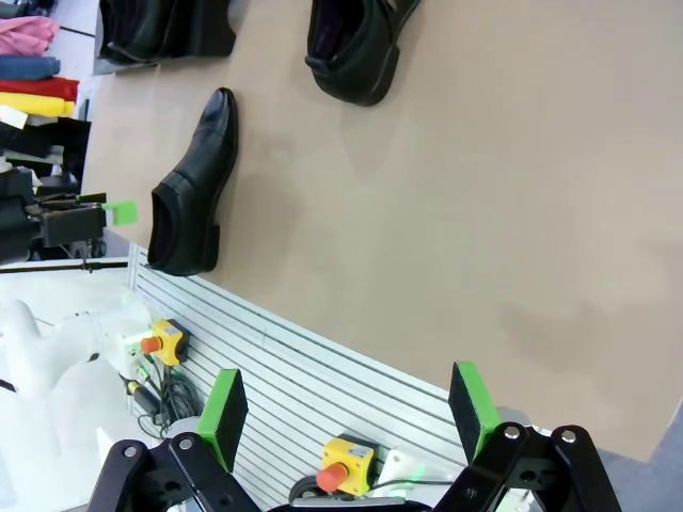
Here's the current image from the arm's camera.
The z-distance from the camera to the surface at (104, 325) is 78.2 cm.
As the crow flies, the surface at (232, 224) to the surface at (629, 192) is 48.6 cm.
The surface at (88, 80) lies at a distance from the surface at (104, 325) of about 294.4 cm.
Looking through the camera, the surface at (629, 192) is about 28.1 cm away.
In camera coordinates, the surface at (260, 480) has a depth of 74.1 cm.
